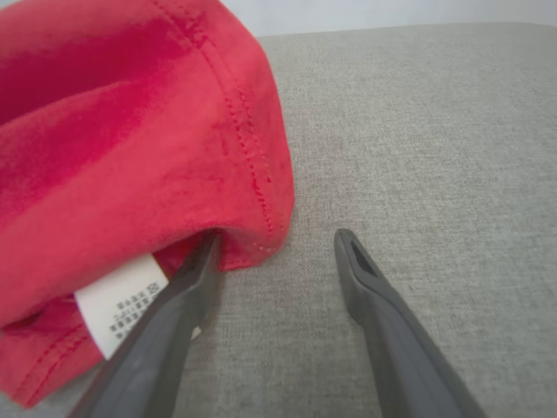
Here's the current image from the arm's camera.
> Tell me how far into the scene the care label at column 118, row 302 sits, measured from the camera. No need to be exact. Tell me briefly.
Roughly 3 inches from the viewpoint.
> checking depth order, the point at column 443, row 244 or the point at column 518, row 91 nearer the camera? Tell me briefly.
Closer: the point at column 443, row 244
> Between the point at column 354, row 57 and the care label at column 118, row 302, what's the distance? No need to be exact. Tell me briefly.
Looks like 8 inches.
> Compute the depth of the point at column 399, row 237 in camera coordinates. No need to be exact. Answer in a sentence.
The depth is 4 inches.
